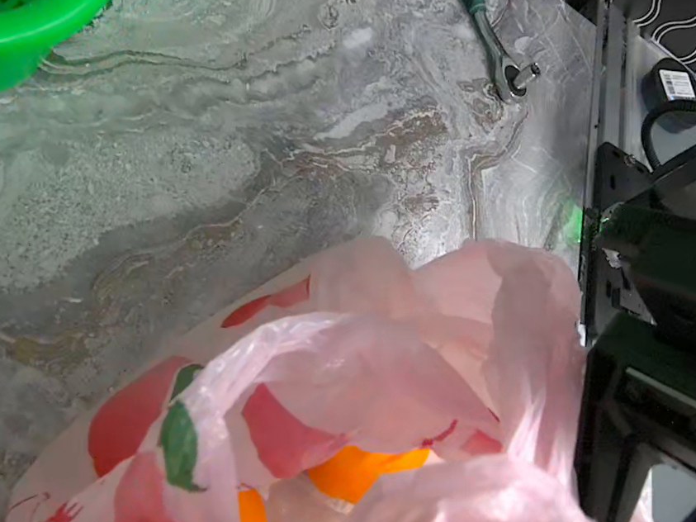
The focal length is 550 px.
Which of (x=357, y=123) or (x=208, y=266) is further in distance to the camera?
(x=357, y=123)

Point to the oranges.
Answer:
(364, 471)

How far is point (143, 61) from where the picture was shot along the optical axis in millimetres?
385

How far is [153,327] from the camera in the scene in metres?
0.34

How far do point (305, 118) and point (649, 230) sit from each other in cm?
31.1

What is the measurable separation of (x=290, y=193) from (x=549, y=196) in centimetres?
22.9

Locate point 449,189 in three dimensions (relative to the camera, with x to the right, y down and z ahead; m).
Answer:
(0.082, -0.054, 0.434)

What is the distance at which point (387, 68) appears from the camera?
451mm

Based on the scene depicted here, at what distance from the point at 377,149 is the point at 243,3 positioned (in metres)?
0.13

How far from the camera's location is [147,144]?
1.211ft

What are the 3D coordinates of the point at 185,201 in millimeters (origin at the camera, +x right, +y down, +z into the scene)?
(-90, -33, 364)

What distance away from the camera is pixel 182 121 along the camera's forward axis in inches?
15.00

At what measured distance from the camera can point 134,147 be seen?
1.202 ft

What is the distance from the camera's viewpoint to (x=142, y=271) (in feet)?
1.13

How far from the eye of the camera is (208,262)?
0.36m

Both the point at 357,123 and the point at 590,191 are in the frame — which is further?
the point at 590,191

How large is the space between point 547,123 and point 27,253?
15.80 inches

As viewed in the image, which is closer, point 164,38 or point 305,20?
point 164,38
